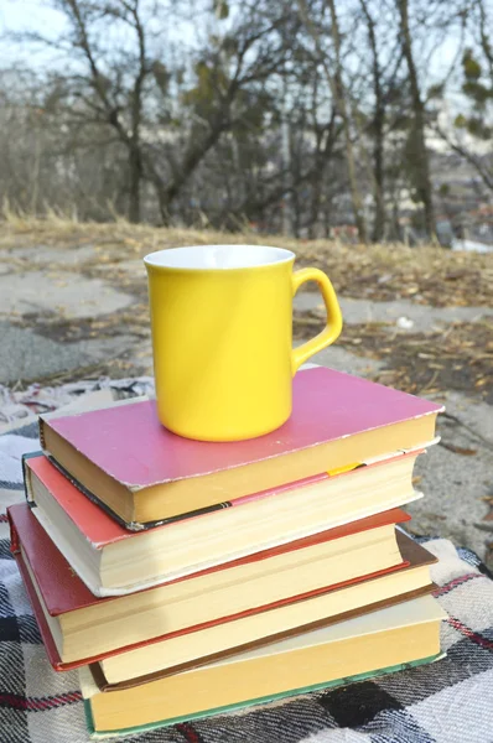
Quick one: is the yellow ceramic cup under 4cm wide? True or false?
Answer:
False
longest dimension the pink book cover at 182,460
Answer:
Looks like 18.8cm.
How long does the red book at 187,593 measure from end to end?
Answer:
Estimated 18.4cm.
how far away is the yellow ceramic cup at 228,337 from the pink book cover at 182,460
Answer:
6.7cm or so.
